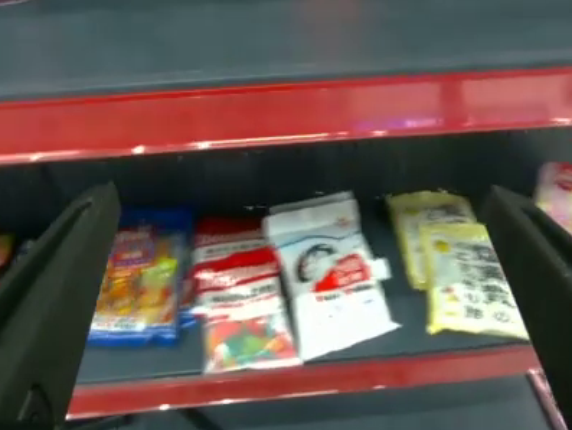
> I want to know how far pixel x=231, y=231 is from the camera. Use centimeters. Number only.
75.3
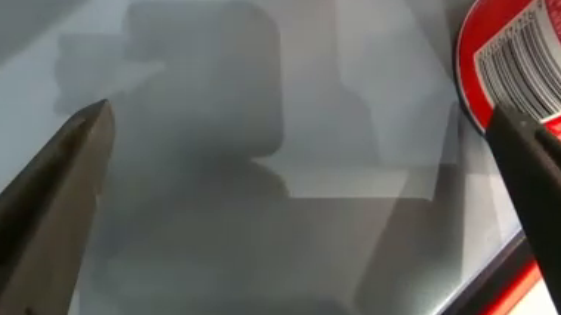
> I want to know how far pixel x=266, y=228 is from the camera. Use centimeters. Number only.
13.6
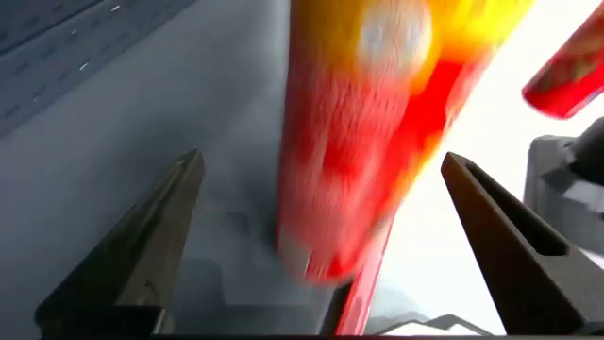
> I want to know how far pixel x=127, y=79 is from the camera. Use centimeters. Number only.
30.2
